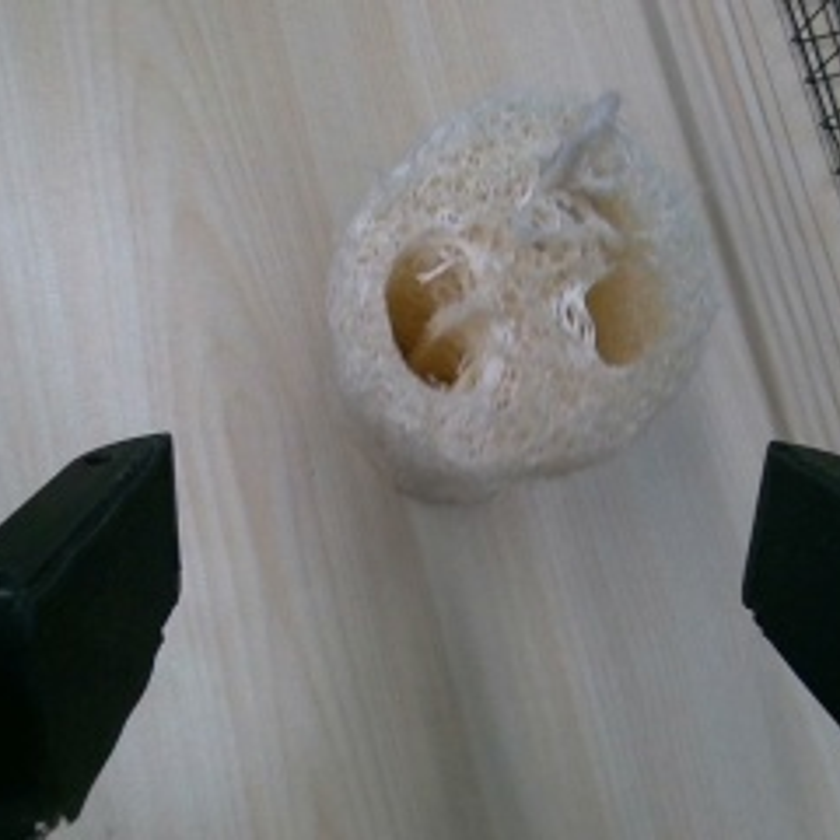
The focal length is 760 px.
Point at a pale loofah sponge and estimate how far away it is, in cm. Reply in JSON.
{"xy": [519, 306], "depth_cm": 12.5}
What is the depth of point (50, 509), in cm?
7.9
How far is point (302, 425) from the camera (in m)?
0.195
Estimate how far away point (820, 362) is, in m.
0.200
